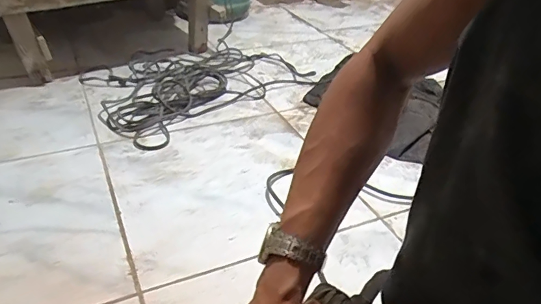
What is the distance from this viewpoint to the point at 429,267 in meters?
0.370

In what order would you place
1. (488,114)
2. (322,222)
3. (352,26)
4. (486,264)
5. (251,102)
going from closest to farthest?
(488,114), (486,264), (322,222), (251,102), (352,26)

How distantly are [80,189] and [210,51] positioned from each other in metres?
0.657

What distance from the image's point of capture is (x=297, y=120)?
103.0 cm

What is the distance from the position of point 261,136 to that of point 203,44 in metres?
0.475

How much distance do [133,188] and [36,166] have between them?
0.632 feet

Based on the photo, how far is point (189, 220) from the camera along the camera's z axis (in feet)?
2.406

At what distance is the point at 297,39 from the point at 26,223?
3.287 ft

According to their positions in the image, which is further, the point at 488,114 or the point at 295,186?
the point at 295,186

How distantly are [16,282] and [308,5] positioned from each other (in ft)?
4.723

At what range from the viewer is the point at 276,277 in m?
0.384

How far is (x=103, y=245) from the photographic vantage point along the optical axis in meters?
0.684

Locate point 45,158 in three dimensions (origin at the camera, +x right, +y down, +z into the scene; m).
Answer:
(-0.427, 0.012, 0.841)

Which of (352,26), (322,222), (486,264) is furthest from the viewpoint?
(352,26)

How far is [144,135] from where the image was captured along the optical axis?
3.067 feet

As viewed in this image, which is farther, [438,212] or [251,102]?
[251,102]

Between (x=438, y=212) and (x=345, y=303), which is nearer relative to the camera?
(x=438, y=212)

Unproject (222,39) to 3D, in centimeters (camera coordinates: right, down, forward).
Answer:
(-14.9, -34.5, 136.6)

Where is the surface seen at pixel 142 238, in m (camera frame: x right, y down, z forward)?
(-0.200, 0.135, 0.696)

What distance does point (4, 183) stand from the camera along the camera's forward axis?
77.8 cm

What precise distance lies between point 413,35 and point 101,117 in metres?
0.767

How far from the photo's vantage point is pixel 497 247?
1.027ft

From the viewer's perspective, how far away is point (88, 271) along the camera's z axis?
64.0 centimetres
